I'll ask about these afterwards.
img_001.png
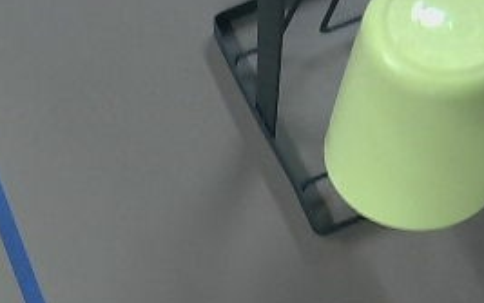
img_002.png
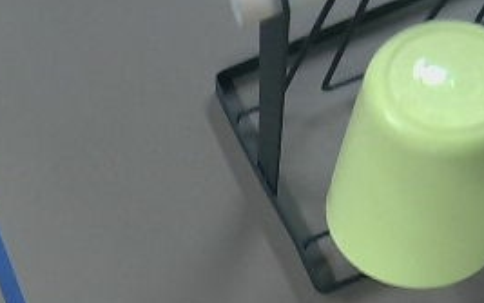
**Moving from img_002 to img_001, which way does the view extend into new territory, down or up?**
down

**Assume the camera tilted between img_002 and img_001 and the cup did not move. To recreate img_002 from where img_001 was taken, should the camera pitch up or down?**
up

